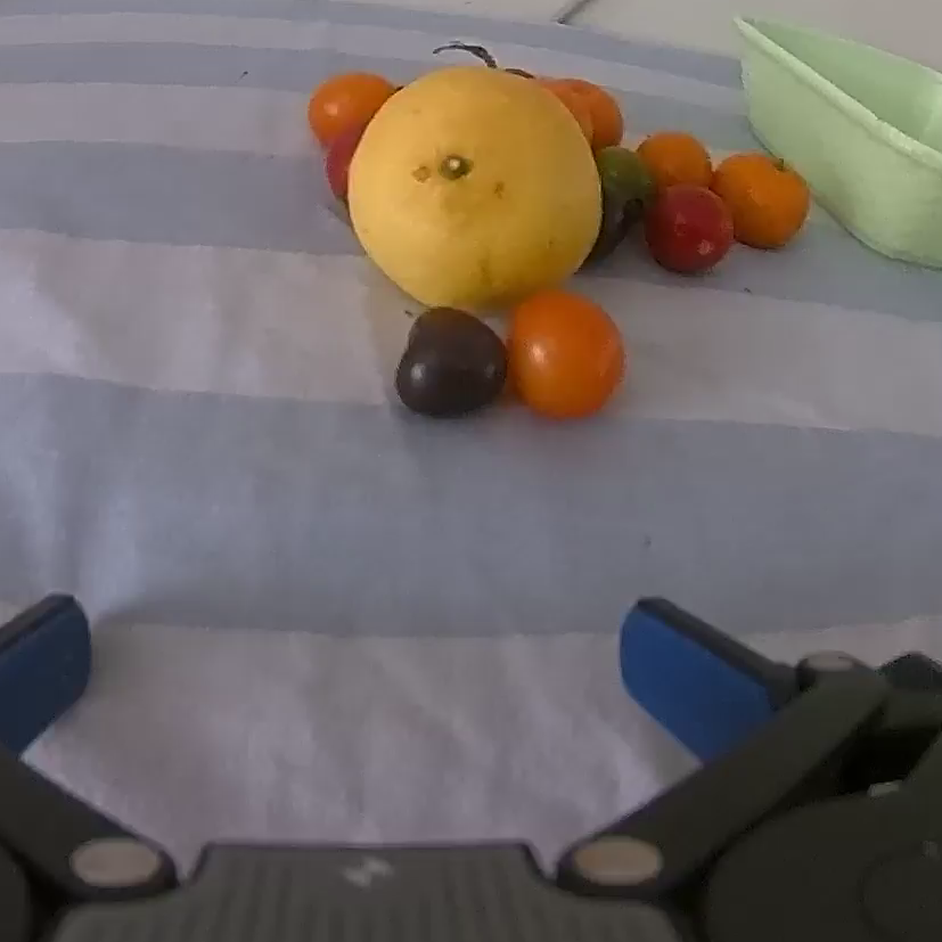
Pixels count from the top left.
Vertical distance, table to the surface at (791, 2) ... 38 millimetres
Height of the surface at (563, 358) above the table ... 21 millimetres
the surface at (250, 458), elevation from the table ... 0 millimetres
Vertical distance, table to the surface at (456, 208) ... 40 millimetres
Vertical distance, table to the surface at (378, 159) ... 43 millimetres
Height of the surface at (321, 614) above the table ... 0 millimetres
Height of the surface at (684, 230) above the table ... 20 millimetres
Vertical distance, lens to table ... 145 millimetres
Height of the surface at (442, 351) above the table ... 19 millimetres
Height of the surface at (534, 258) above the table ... 30 millimetres
